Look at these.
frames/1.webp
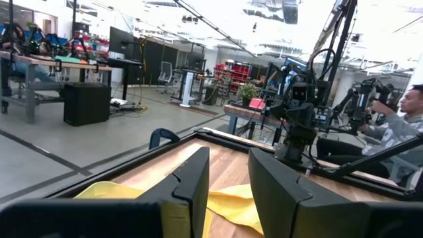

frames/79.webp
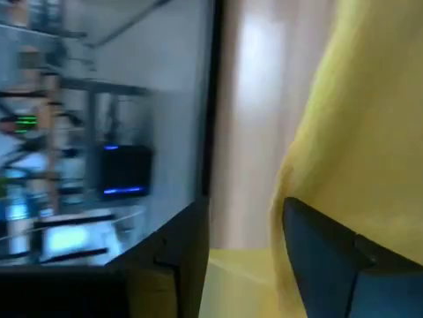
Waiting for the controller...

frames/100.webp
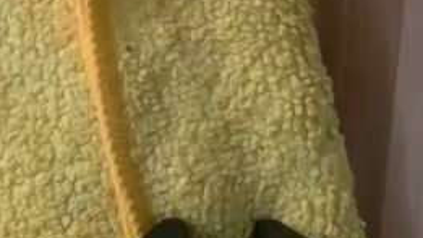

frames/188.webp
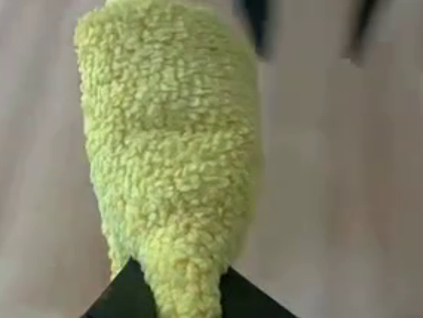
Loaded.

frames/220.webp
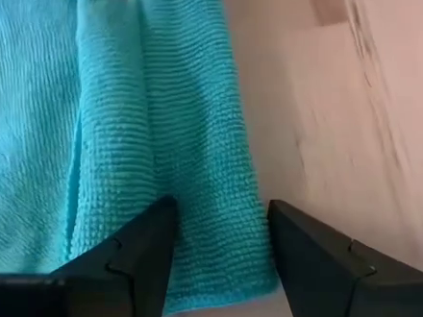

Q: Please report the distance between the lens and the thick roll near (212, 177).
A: 103 mm.
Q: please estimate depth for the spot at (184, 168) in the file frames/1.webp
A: 79 mm.
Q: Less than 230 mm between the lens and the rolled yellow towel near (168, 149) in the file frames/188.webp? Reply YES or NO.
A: YES.
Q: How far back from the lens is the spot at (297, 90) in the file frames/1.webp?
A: 570 mm.
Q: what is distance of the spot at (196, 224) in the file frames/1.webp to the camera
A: 67 mm.
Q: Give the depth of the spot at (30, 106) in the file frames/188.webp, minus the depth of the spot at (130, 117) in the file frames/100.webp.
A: 170 mm.
